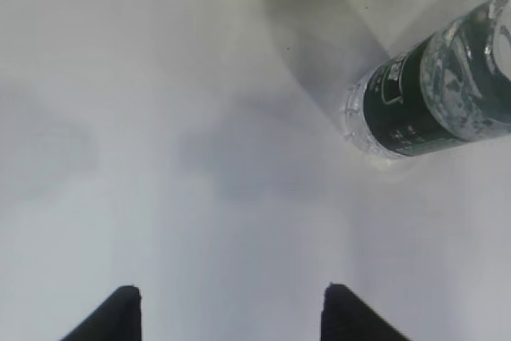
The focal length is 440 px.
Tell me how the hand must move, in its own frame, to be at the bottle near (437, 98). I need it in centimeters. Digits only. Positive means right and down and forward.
8.9, -4.5, 9.4
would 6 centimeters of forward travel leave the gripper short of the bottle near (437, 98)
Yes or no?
yes
